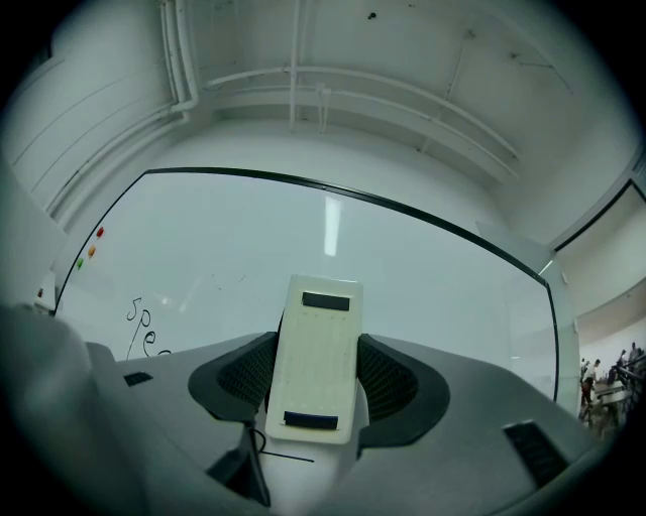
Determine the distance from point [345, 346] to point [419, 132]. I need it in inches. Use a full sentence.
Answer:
The straight-line distance between point [345, 346] and point [419, 132] is 75.1in.
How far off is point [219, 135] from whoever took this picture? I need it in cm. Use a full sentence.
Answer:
The camera is separated from point [219, 135] by 115.8cm.
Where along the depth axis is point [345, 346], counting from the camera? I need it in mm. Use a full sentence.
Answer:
Along the camera's viewing axis, point [345, 346] is 85mm out.
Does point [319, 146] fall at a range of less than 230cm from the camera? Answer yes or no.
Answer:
Yes.
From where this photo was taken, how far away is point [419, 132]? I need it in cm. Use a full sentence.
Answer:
The distance from the camera to point [419, 132] is 110.1cm.
